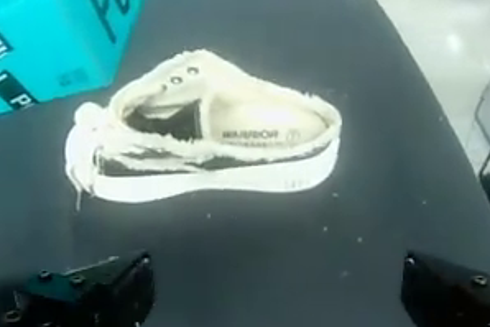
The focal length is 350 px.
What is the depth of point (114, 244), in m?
0.29
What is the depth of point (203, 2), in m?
0.51
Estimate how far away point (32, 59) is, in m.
0.34
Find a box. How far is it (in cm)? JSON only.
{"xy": [50, 10], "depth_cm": 29.7}
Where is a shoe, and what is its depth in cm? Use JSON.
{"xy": [206, 142], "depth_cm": 23.4}
